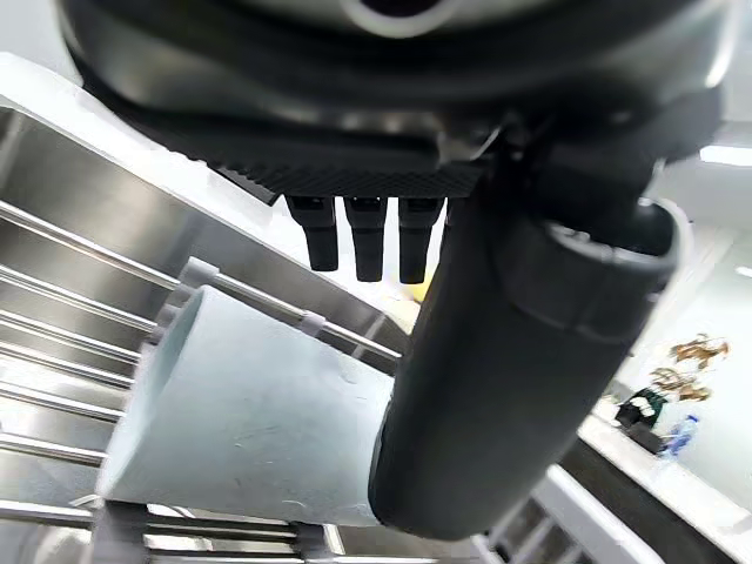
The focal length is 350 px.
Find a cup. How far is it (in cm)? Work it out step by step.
Position in the image: (257, 435)
Opposite edges: (236, 514), (260, 312)
Apparent size = √((260 − 236)² + (514 − 312)²) = 203 px
Real size ≈ 6.8 cm
Depth = focal length × real size / apparent size = 350 × 6.8 / 203 = 11.7 cm
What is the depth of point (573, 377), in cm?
5.3
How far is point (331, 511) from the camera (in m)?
0.126
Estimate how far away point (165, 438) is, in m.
0.101
